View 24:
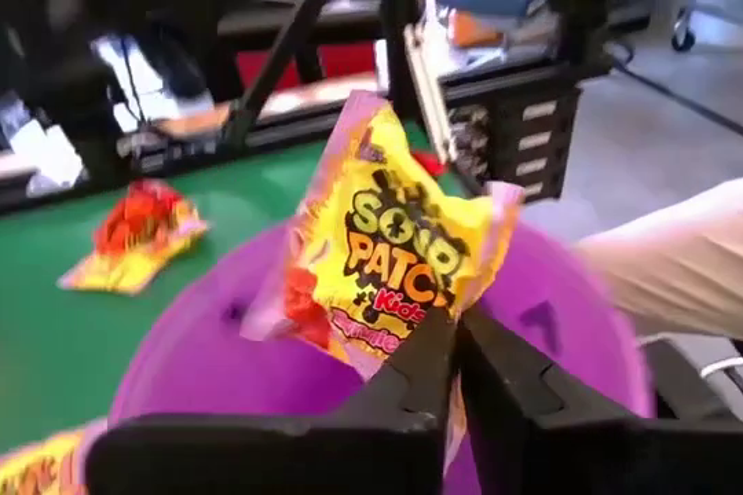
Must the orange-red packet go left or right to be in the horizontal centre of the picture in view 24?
right

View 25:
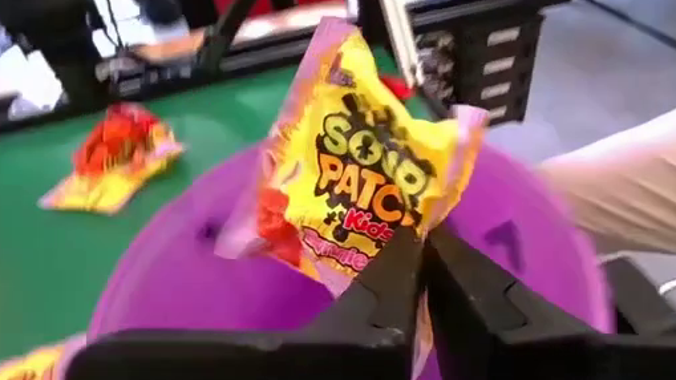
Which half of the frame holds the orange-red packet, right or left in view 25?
left

